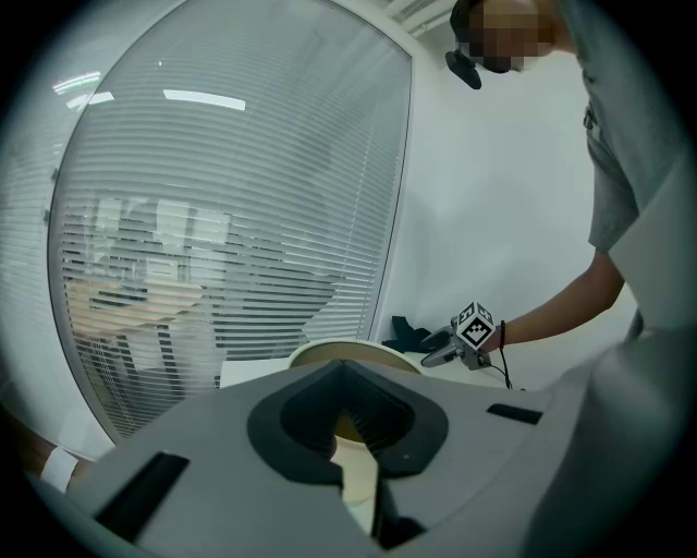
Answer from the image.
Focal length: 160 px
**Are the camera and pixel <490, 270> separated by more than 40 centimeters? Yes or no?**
yes

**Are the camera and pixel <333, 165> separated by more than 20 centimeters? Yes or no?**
yes

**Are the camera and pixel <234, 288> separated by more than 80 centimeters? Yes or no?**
no

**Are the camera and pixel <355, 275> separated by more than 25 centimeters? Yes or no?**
yes

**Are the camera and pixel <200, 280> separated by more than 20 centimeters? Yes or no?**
yes

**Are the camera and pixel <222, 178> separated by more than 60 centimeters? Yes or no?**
no

